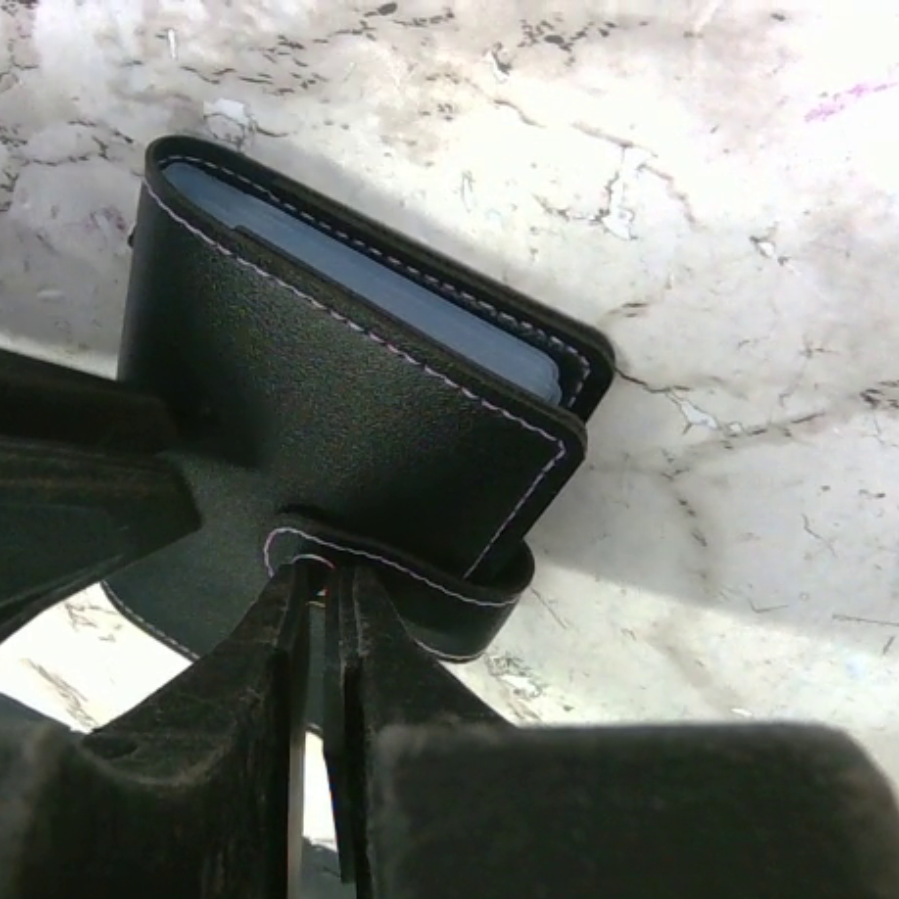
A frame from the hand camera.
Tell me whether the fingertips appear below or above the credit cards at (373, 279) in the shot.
below

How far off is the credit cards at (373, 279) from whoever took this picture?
approx. 125 mm

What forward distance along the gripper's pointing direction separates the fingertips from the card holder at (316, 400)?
approx. 11 mm

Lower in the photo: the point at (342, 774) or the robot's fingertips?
the point at (342, 774)

